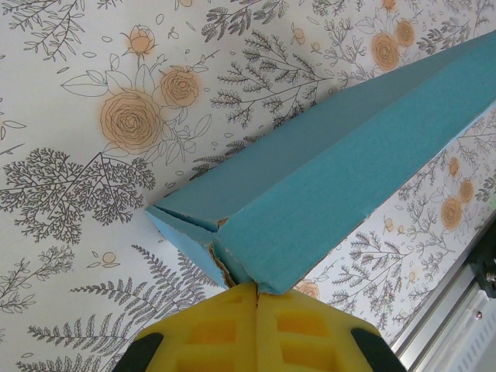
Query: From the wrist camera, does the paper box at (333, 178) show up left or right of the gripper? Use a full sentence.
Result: With respect to the fingers, the paper box at (333, 178) is located on the right.
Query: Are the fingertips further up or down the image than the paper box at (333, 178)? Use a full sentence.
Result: In the image, the fingertips appear further down.
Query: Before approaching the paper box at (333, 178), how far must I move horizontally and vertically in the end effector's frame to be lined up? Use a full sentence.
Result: The sideways and vertical offset from the gripper's axis to the paper box at (333, 178) is 2.7 cm to the right and 2.8 cm up.
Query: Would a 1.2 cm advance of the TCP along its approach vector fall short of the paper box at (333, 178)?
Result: Yes.
